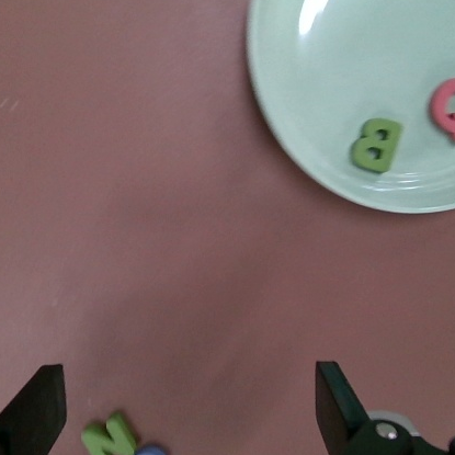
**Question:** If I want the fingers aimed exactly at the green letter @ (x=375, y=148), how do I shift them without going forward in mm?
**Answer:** 109 mm to the right, 89 mm up

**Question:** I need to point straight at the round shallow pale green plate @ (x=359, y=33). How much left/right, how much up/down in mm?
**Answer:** 96 mm to the right, 158 mm up

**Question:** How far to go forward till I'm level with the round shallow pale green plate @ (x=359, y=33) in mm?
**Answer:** 107 mm

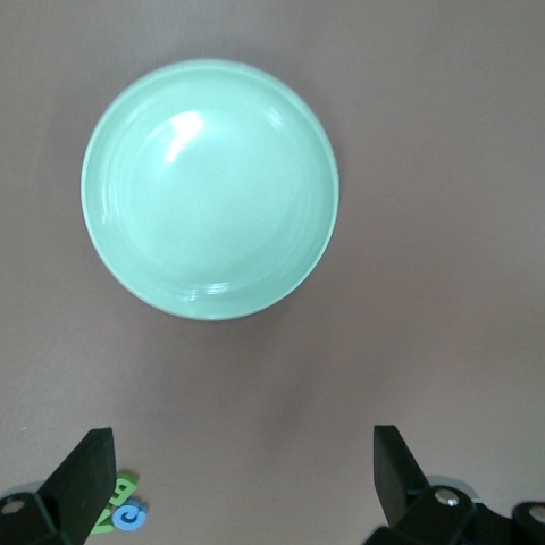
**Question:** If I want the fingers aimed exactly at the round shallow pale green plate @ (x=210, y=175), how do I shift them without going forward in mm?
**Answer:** 38 mm to the left, 117 mm up

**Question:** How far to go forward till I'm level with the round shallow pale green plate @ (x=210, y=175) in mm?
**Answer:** 208 mm

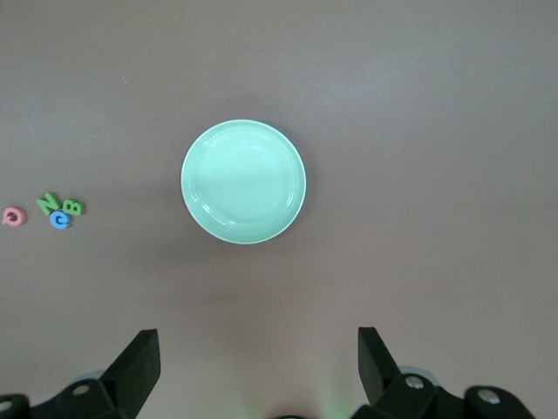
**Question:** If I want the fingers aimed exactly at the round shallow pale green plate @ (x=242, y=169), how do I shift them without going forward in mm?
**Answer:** 48 mm to the left, 81 mm up

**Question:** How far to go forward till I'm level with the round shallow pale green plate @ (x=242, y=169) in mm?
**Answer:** 399 mm

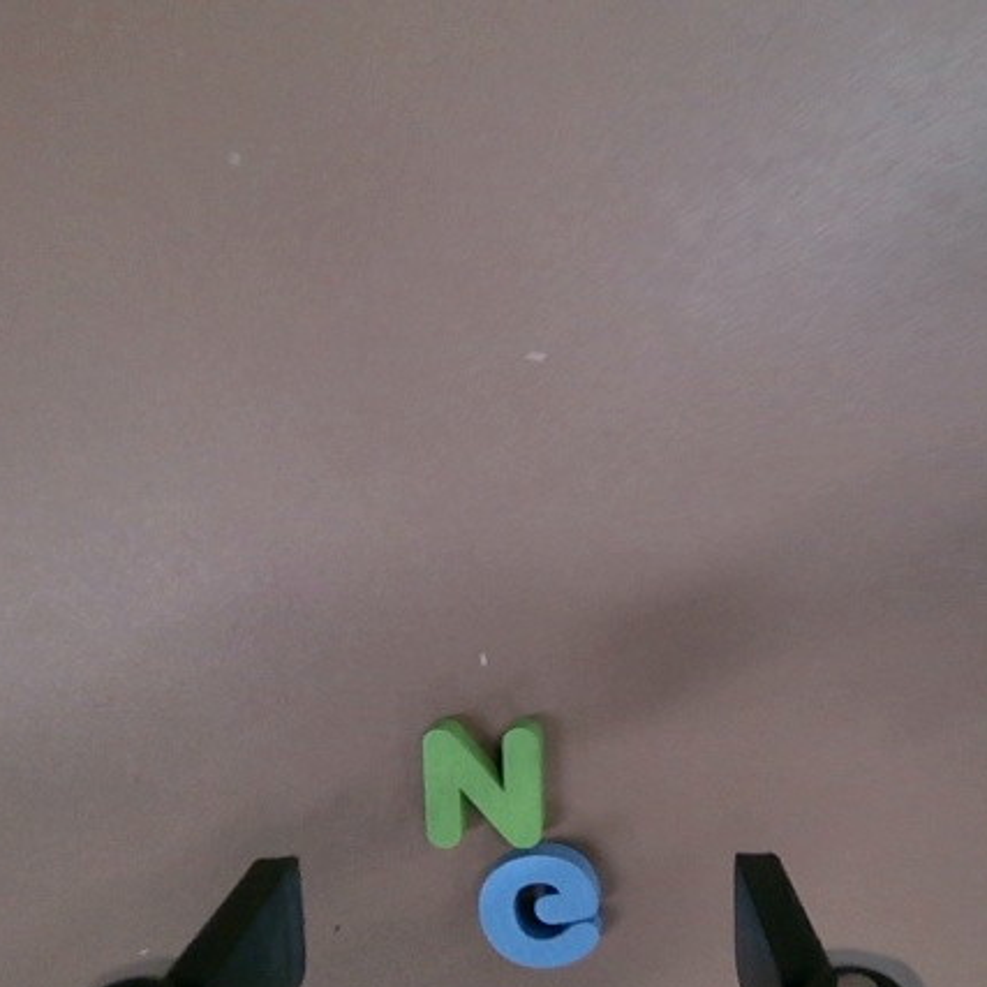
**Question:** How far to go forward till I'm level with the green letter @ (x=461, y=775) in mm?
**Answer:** 61 mm

